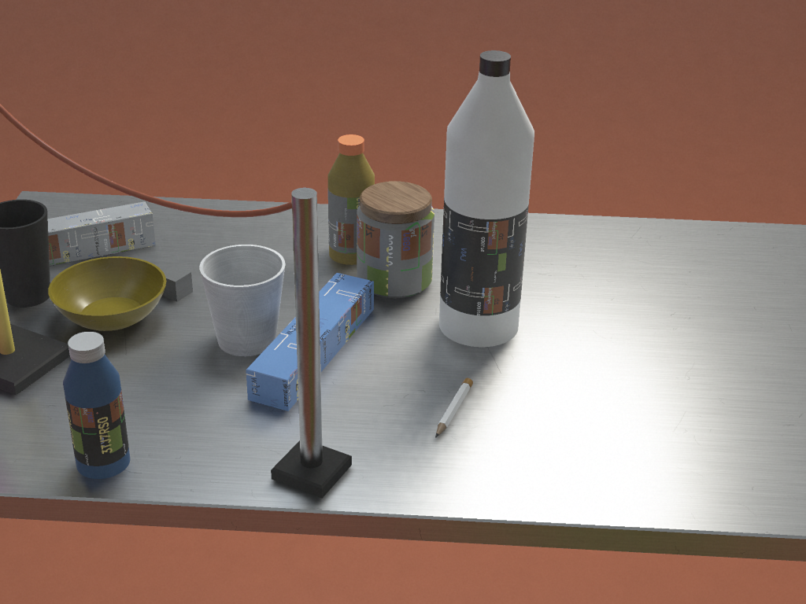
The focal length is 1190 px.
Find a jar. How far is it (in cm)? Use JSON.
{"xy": [395, 238], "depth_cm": 131.9}
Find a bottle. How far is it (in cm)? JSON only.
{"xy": [346, 197], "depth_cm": 138.3}
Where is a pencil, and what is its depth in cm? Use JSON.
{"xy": [454, 406], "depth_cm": 117.8}
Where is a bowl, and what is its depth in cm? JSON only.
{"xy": [108, 292], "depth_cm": 135.0}
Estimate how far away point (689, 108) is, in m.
4.105
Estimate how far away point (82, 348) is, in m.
1.030
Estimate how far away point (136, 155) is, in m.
3.697
